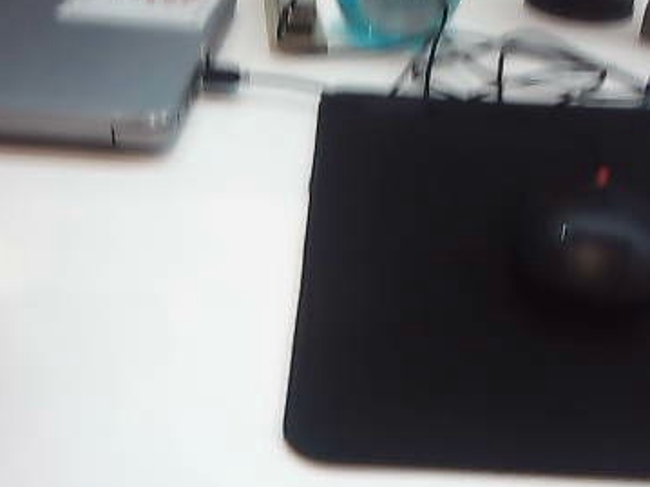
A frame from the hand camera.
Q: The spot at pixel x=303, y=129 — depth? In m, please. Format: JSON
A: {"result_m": 0.451}
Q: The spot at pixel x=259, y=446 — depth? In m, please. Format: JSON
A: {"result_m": 0.261}
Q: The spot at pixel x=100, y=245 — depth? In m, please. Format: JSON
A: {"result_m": 0.352}
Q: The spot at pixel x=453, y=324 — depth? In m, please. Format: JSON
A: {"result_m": 0.309}
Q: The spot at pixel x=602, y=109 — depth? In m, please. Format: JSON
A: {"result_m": 0.473}
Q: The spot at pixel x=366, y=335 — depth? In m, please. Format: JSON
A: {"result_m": 0.303}
